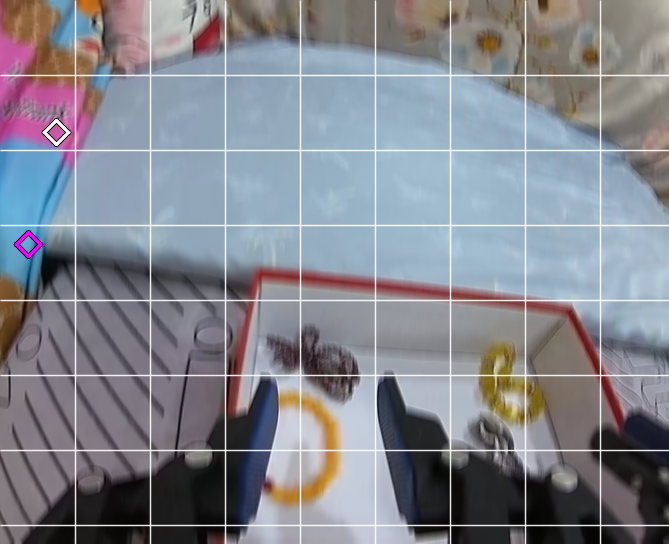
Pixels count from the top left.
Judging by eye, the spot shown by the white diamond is 0.275 meters from the camera.
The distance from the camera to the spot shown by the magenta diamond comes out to 0.217 meters.
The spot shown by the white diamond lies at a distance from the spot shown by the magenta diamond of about 0.139 meters.
